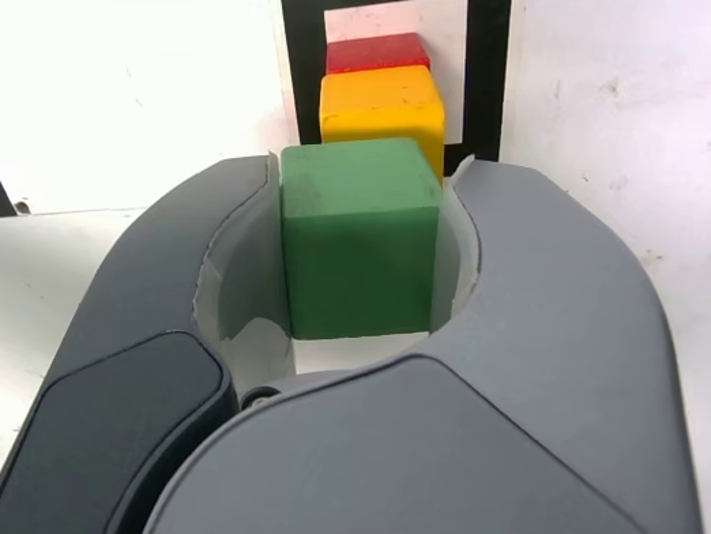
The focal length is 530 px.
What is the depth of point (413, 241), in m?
0.120
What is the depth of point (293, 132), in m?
0.265
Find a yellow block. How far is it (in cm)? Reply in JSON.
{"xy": [386, 102], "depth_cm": 17.7}
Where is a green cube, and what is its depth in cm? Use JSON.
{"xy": [353, 269], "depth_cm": 12.4}
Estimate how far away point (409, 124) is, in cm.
17.2
